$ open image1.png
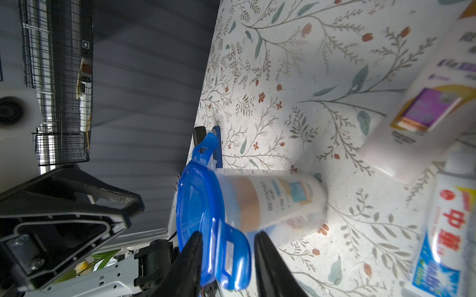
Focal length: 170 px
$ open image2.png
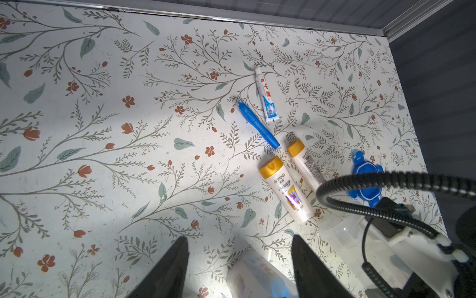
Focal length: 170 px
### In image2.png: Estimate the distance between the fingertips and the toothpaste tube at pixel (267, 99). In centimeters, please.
26.9 centimeters

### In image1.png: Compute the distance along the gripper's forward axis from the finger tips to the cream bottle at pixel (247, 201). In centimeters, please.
3.2 centimeters

